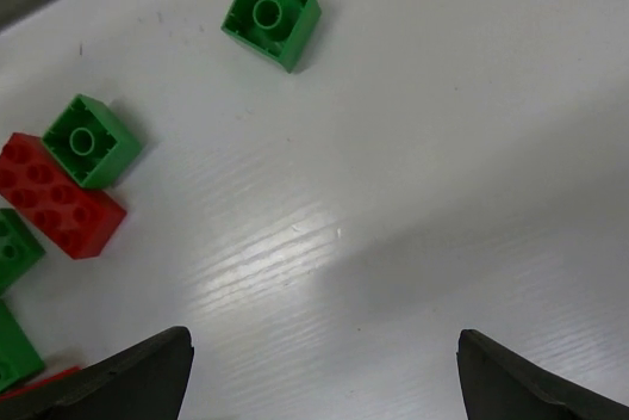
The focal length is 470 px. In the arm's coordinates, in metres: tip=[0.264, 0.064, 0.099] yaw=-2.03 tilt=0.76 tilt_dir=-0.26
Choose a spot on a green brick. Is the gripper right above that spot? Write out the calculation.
Green brick: pixel (2, 248)
Spot straight below the gripper: (363, 295)
Offset right in the picture ~ -0.195 m
Offset up in the picture ~ 0.022 m
Picture right, in the arm's axes = (cos(yaw), sin(yaw)) = (cos(-2.03), sin(-2.03)) = (-0.443, -0.896)
Picture up, in the arm's axes = (-sin(yaw), cos(yaw)) = (0.896, -0.443)
Move = offset right * picture right + offset up * picture up = -0.195 * (-0.443, -0.896) + 0.022 * (0.896, -0.443) = (0.106, 0.165) m
New position = tip + move = (0.264, 0.064) + (0.106, 0.165) = (0.370, 0.229) m
Length of the move = sqrt(0.106**2 + 0.165**2) = 0.196 m
Lined up (within 0.02 m)? 0.196 >= 0.02, so no
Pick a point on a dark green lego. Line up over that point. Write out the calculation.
Dark green lego: pixel (275, 26)
Spot straight below the gripper: (363, 295)
Offset right in the picture ~ -0.037 m
Offset up in the picture ~ 0.122 m
Picture right, in the arm's axes = (cos(yaw), sin(yaw)) = (cos(-2.03), sin(-2.03)) = (-0.443, -0.896)
Picture up, in the arm's axes = (-sin(yaw), cos(yaw)) = (0.896, -0.443)
Move = offset right * picture right + offset up * picture up = -0.037 * (-0.443, -0.896) + 0.122 * (0.896, -0.443) = (0.126, -0.021) m
New position = tip + move = (0.264, 0.064) + (0.126, -0.021) = (0.390, 0.043) m
Length of the move = sqrt(0.126**2 + (-0.021)**2) = 0.128 m
Lined up before moving (within 0.02 m)? 0.128 >= 0.02, so no
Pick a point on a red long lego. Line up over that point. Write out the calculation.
Red long lego: pixel (80, 221)
Spot straight below the gripper: (363, 295)
Offset right in the picture ~ -0.141 m
Offset up in the picture ~ 0.036 m
Picture right, in the arm's axes = (cos(yaw), sin(yaw)) = (cos(-2.03), sin(-2.03)) = (-0.443, -0.896)
Picture up, in the arm's axes = (-sin(yaw), cos(yaw)) = (0.896, -0.443)
Move = offset right * picture right + offset up * picture up = -0.141 * (-0.443, -0.896) + 0.036 * (0.896, -0.443) = (0.095, 0.110) m
New position = tip + move = (0.264, 0.064) + (0.095, 0.110) = (0.359, 0.174) m
Length of the move = sqrt(0.095**2 + 0.110**2) = 0.145 m
Lined up before moving (within 0.02 m)? 0.145 >= 0.02, so no
